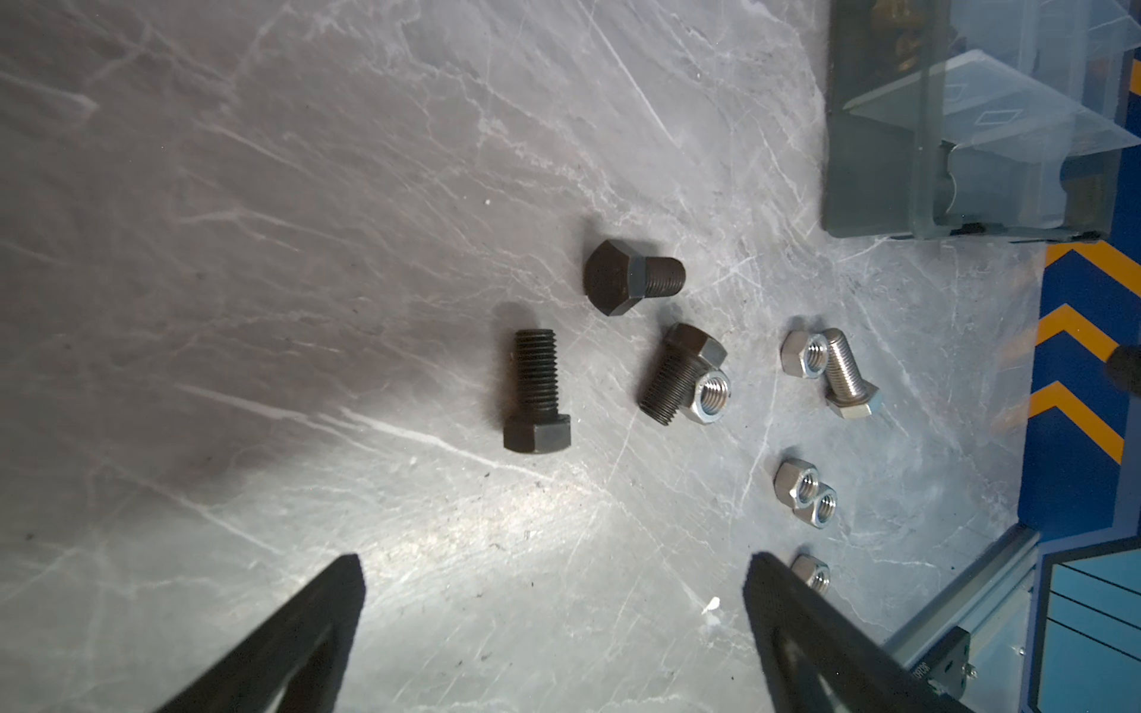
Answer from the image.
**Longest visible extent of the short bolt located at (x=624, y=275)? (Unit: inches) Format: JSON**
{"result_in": 1.5}

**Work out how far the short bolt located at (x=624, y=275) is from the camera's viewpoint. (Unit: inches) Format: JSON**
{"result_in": 5.6}

